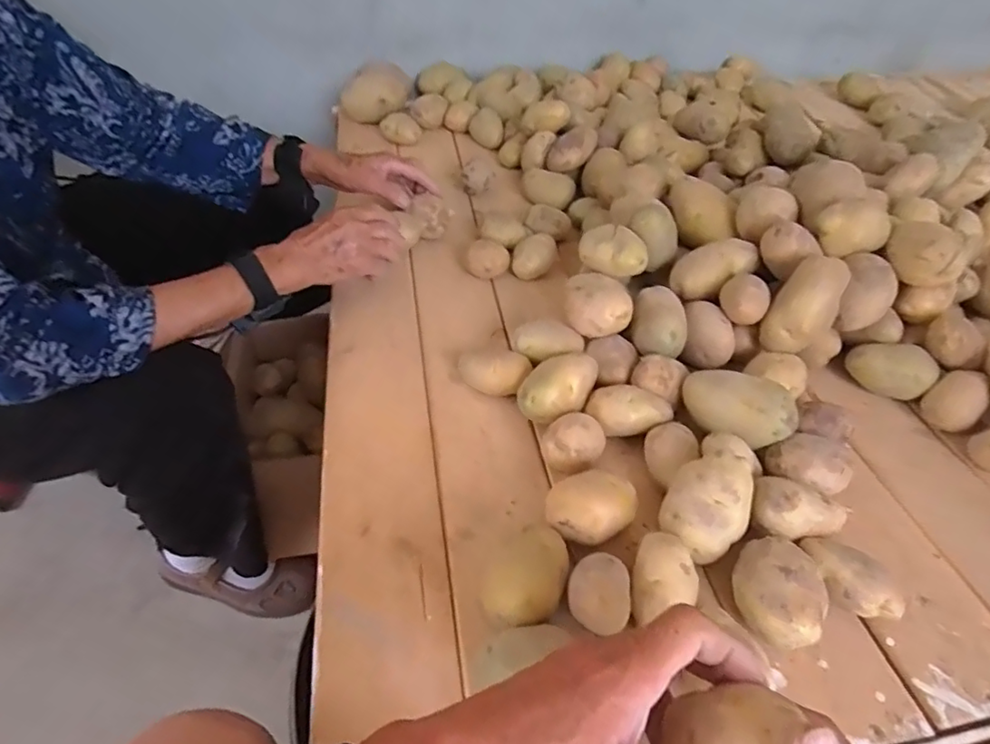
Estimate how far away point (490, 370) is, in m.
0.543
